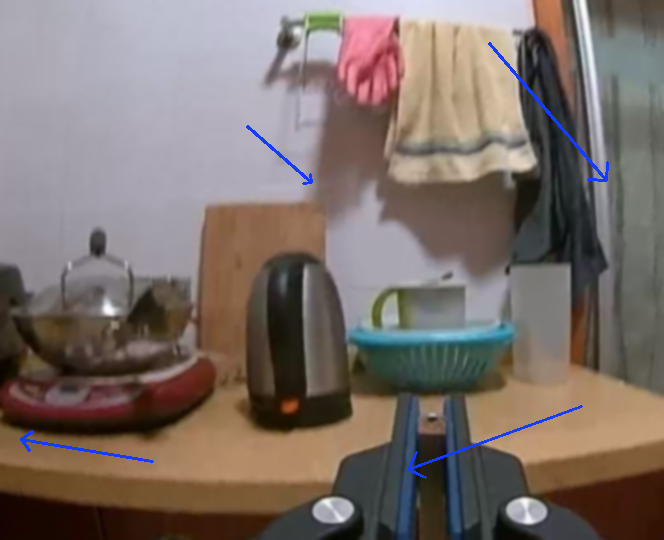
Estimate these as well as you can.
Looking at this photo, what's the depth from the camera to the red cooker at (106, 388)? About 25.9 inches.
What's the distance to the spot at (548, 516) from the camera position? About 2.7 inches.
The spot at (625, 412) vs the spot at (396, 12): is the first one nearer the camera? Yes.
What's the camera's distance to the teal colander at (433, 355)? About 30.7 inches.
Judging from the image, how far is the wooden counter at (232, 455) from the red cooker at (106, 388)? About 8.9 inches.
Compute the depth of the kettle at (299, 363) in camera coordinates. About 25.8 inches.
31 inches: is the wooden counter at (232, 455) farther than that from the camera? No.
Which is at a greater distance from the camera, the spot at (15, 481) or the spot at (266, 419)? The spot at (266, 419).
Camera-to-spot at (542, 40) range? About 38.9 inches.
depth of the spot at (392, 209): About 42.3 inches.
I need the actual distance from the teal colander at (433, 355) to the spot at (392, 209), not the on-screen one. About 15.5 inches.
